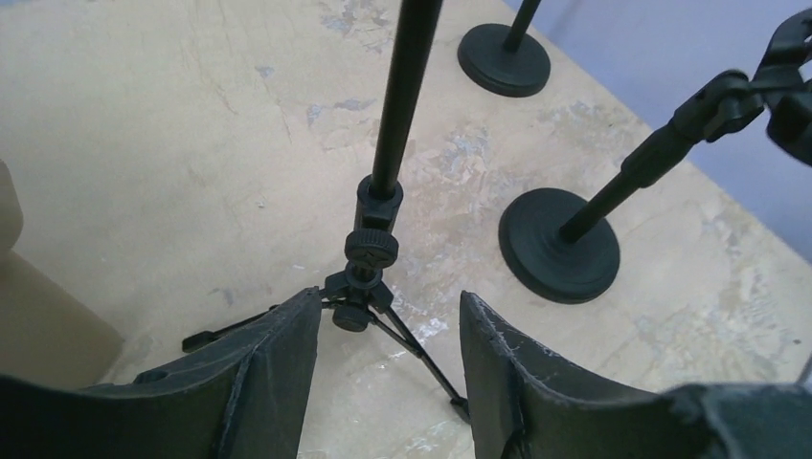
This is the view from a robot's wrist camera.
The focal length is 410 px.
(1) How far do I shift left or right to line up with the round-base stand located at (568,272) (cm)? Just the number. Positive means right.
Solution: 13.8
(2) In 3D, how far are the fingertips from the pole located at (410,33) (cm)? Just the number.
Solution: 8.7
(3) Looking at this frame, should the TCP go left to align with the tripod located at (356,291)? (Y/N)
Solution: Y.
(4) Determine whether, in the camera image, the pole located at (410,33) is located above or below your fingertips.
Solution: Above.
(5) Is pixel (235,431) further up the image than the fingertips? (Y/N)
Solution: N.
